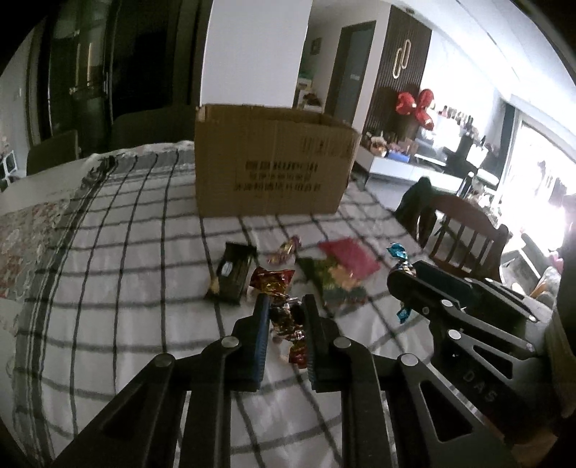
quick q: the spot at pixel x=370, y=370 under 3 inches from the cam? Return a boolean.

True

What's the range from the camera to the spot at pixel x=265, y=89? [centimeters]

About 112.6 centimeters from the camera.

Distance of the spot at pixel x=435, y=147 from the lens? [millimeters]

It's 2437 millimeters away.

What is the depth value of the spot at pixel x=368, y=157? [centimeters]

About 211.2 centimeters from the camera.

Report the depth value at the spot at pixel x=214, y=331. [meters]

Looks like 0.196 meters.

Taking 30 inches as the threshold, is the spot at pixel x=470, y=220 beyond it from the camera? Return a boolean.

False

